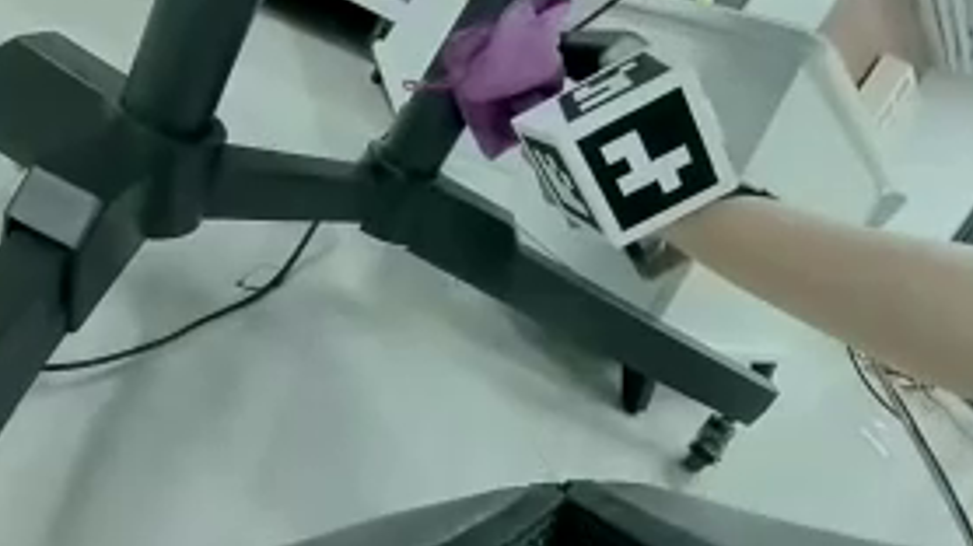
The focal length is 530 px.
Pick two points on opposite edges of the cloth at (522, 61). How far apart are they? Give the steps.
Actual size ~ 9.1 cm
Endpoints: (459, 109), (565, 29)
Apparent size = sqrt((565 - 459)**2 + (109 - 29)**2) = 133 px
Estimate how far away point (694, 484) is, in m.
0.52
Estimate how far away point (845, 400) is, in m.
1.22
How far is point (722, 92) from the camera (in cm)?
53.2
